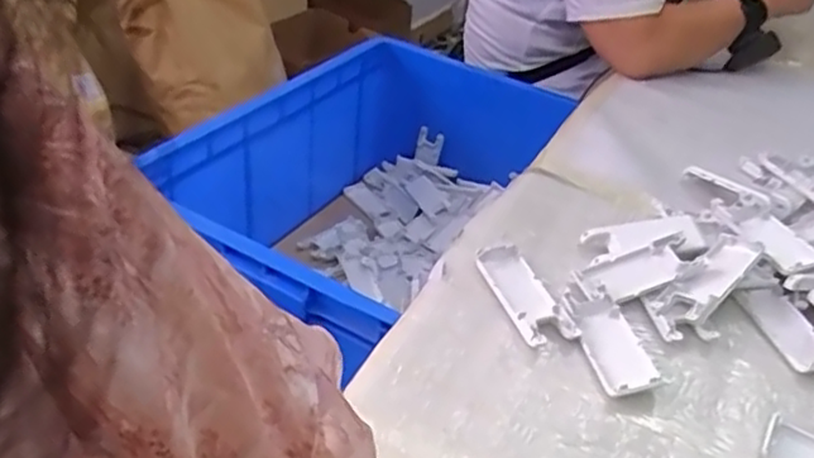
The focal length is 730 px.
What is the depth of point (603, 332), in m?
0.532
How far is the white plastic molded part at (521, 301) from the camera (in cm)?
56.9
